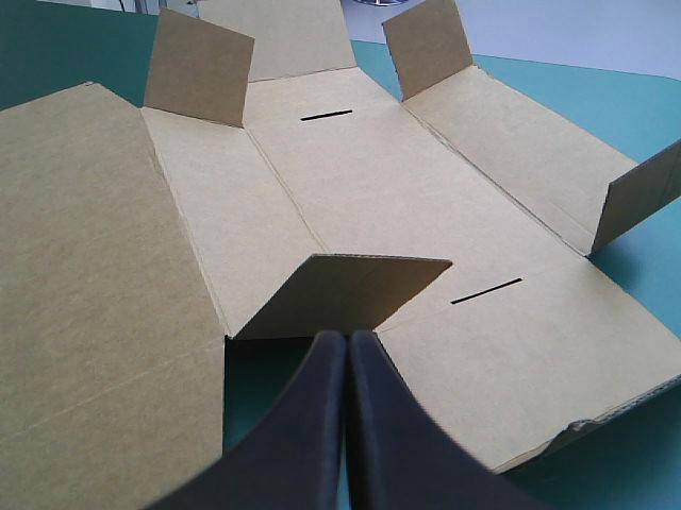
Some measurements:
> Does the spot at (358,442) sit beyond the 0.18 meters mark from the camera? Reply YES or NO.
NO.
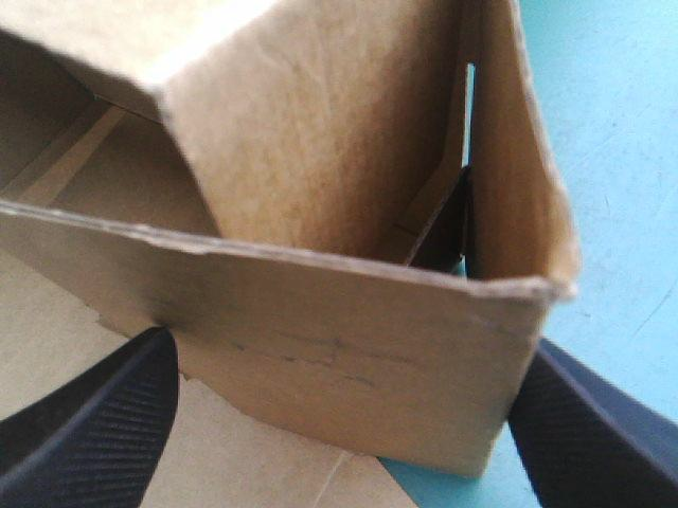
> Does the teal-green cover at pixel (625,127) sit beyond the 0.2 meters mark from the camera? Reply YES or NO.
YES.
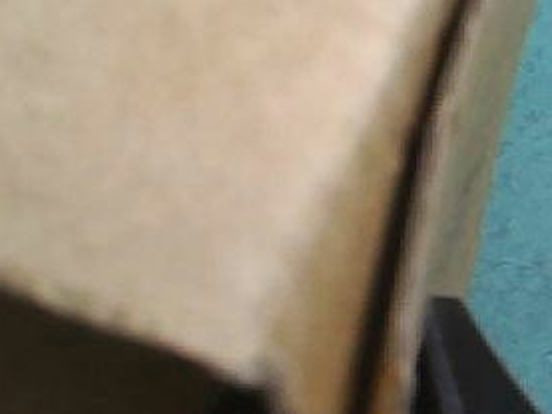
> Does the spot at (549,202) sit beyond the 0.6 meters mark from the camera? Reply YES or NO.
NO.
